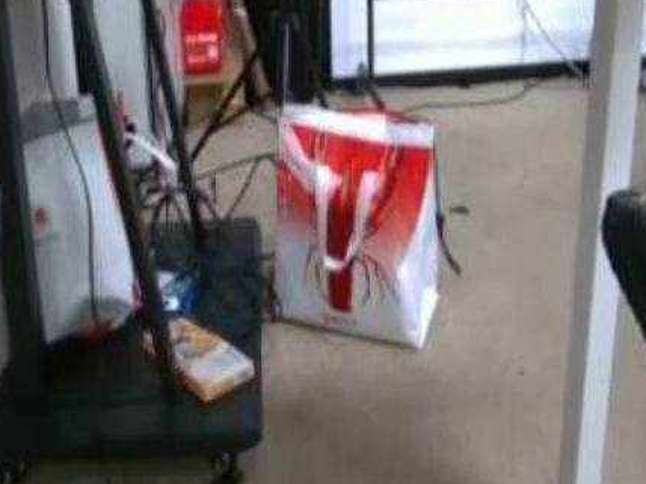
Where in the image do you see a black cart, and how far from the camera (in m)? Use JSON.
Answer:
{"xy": [113, 383], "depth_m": 1.137}

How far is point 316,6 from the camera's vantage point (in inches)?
112.28

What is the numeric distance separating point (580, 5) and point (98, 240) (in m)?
2.40

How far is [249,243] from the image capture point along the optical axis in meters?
1.56

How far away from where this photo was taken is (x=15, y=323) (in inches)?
41.05

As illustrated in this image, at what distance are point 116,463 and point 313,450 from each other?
302mm

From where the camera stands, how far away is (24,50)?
1.18 meters

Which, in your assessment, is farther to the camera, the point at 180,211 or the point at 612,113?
the point at 180,211

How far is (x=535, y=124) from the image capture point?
256.7 centimetres

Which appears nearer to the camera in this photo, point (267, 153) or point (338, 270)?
point (338, 270)

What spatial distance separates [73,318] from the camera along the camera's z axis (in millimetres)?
1152

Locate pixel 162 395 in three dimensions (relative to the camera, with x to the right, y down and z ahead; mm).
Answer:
(-247, 177, 1117)

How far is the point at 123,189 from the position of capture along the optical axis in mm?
1004

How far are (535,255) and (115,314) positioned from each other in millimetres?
963

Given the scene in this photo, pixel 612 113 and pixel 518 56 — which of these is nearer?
pixel 612 113

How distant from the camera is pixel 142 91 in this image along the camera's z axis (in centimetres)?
185.6

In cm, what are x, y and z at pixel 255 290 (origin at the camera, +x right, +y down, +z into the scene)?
(-12.9, 6.8, 138.5)

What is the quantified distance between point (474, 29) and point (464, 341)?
181.4 centimetres
